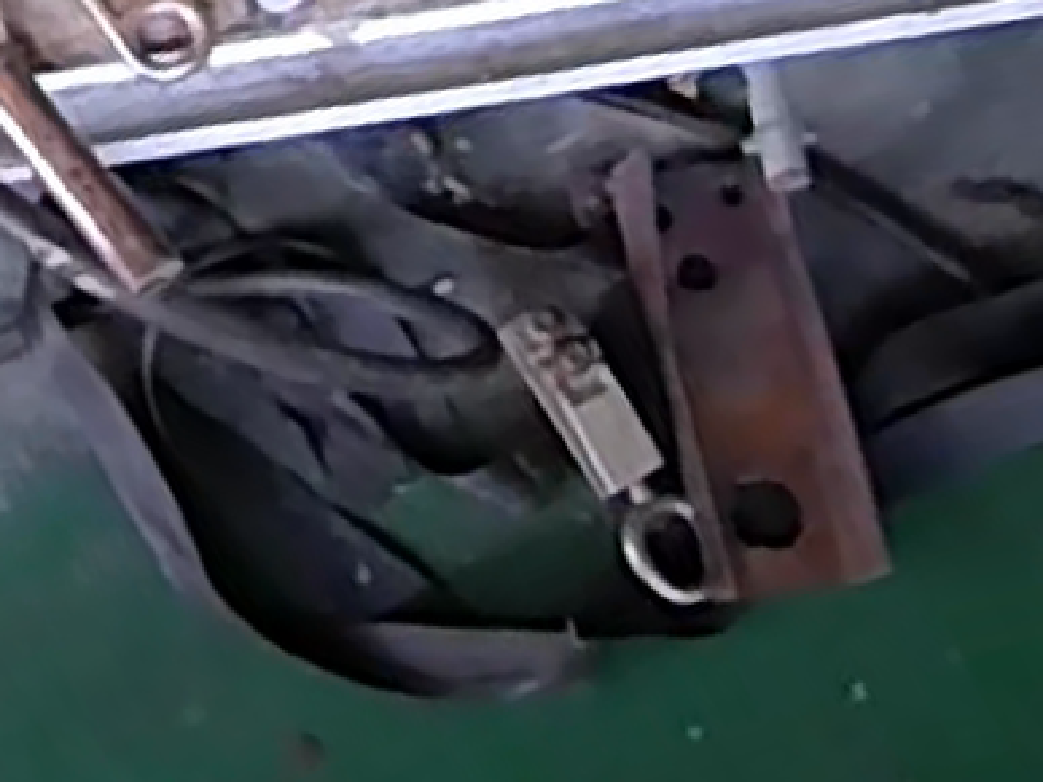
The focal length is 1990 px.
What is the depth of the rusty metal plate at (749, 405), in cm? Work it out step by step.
Opposite edges: (695, 163), (804, 591)
Actual size ≈ 28.0 cm
Apparent size = √((804 − 695)² + (591 − 163)²) = 442 px
Depth = focal length × actual size / apparent size = 1990 × 28.0 / 442 = 126.1 cm
